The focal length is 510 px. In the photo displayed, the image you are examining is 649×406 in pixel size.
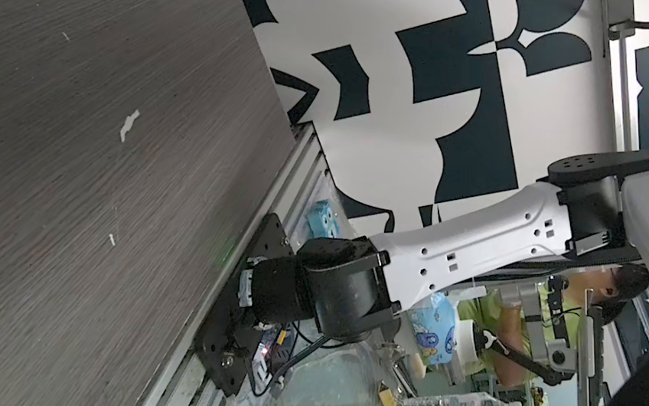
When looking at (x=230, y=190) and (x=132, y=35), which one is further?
(x=230, y=190)

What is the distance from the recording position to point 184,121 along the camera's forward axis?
1.650ft

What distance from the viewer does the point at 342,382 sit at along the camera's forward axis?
28.84 inches

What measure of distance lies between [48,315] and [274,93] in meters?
0.416

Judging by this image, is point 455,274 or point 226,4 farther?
point 226,4

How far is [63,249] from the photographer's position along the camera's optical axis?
1.178ft

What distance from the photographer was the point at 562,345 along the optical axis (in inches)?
33.68

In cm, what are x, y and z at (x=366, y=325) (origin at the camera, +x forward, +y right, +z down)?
(48.3, 4.4, 10.8)

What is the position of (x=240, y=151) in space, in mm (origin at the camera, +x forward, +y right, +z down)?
(590, -88, -54)

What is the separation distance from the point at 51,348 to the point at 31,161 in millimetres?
110

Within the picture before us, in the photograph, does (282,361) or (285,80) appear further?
(285,80)

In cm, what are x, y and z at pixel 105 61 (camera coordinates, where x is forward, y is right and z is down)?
(42.3, -16.5, -10.2)

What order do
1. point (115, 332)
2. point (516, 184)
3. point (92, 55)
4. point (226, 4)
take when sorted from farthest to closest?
1. point (516, 184)
2. point (226, 4)
3. point (92, 55)
4. point (115, 332)

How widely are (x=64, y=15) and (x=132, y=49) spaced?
6.4 cm

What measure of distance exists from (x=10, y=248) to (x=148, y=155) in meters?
0.141

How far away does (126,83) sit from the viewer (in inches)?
17.28

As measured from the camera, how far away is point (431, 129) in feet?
2.441

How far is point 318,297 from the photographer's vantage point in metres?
0.483

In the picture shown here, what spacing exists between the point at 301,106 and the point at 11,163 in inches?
18.98

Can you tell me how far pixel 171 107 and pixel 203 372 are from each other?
0.730ft

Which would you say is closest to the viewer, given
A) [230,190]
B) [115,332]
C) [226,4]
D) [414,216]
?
[115,332]

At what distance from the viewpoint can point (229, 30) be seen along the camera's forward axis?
61.3 cm

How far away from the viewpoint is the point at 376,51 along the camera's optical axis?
70.8cm
